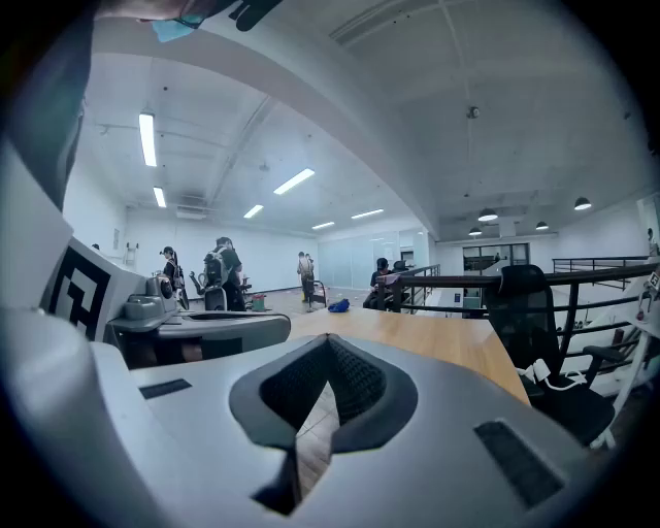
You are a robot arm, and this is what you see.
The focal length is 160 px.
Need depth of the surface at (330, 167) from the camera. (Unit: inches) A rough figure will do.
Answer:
135 in.
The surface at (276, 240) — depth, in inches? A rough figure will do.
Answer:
248 in.
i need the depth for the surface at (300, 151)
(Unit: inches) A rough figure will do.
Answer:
111 in.
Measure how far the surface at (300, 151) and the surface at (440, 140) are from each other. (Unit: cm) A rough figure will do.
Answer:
271 cm.
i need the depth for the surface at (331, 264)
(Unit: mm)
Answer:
6507 mm.
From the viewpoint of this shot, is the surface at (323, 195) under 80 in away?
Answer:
No.
